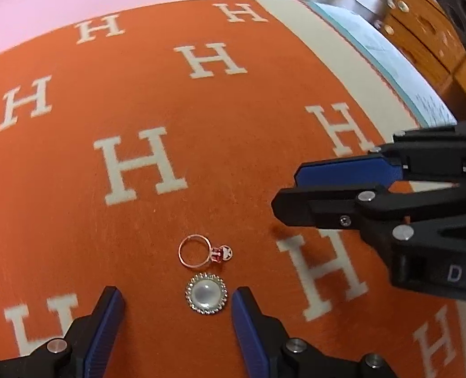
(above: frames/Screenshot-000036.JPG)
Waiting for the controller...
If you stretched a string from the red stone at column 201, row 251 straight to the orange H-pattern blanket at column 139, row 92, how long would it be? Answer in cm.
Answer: 12.0 cm
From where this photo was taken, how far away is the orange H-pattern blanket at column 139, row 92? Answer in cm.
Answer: 18.0 cm
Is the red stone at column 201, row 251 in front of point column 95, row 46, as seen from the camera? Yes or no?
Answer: yes
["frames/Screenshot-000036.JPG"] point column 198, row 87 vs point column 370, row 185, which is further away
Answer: point column 198, row 87
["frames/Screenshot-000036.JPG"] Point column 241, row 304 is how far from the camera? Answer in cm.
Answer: 10.5 cm
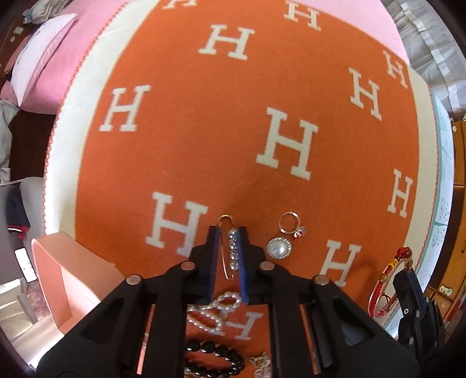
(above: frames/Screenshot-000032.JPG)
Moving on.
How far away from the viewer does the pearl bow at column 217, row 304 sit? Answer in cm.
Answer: 13.2 cm
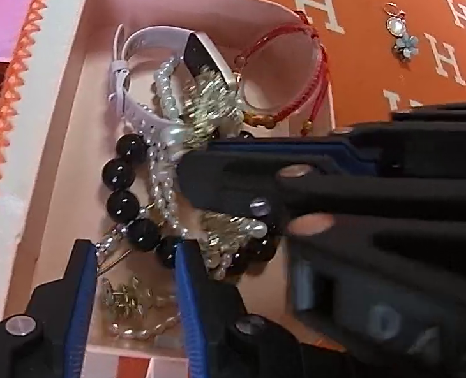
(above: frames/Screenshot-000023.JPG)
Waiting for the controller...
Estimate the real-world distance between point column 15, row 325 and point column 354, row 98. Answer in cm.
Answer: 25.1 cm
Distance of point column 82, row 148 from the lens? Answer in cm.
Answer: 18.8 cm
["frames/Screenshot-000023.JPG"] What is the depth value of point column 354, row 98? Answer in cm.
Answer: 26.4 cm
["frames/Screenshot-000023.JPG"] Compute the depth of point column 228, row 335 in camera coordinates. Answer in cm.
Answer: 8.3 cm
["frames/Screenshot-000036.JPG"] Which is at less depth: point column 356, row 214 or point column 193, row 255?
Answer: point column 356, row 214
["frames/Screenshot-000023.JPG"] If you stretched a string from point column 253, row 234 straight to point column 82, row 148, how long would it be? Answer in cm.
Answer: 9.6 cm
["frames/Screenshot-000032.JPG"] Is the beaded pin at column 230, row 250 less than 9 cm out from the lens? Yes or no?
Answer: no
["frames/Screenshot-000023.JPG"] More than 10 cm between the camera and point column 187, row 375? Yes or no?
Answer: yes
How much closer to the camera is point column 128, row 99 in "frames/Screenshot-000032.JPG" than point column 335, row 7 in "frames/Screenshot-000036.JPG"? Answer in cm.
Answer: 21.4 cm
